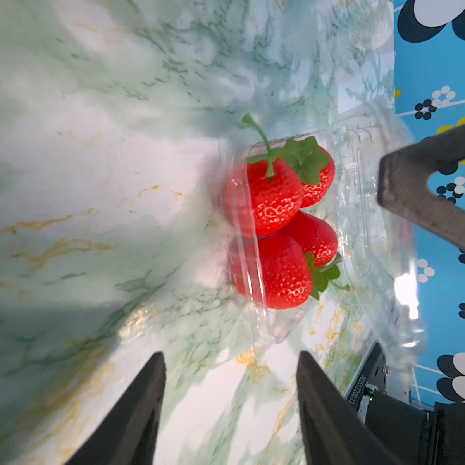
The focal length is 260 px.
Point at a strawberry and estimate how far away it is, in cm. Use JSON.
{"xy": [285, 270], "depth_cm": 13.9}
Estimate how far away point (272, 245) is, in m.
0.143
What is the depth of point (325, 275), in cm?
15.8
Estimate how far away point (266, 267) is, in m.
0.140
